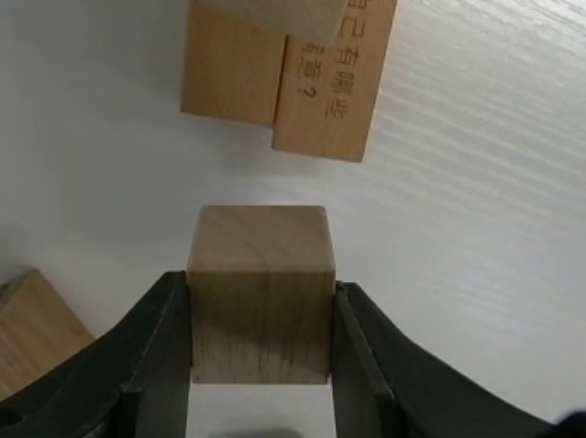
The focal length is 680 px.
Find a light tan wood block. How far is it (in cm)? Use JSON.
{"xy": [261, 271], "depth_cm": 13.3}
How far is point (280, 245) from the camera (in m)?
0.142
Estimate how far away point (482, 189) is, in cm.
19.5
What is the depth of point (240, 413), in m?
0.236
